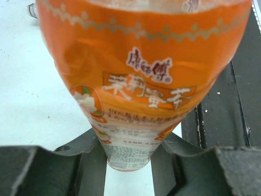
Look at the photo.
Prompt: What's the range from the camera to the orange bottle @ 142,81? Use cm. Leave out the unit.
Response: 5.0

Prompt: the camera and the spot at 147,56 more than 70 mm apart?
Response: no

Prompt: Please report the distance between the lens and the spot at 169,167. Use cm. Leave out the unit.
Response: 6.8

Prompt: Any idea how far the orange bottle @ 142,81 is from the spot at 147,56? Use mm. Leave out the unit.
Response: 8

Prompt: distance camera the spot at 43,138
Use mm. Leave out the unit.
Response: 296

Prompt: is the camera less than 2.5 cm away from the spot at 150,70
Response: no

